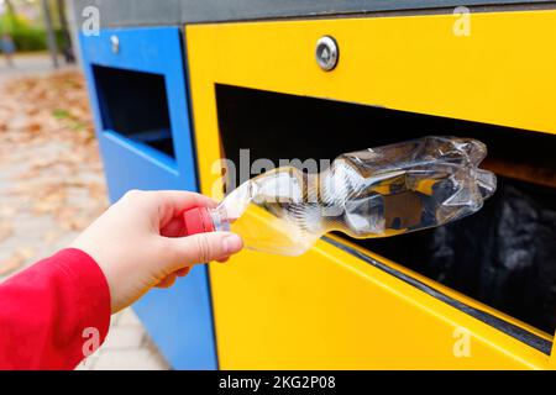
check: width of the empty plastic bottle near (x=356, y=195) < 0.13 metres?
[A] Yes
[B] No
A

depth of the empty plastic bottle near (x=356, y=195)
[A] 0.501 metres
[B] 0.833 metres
A

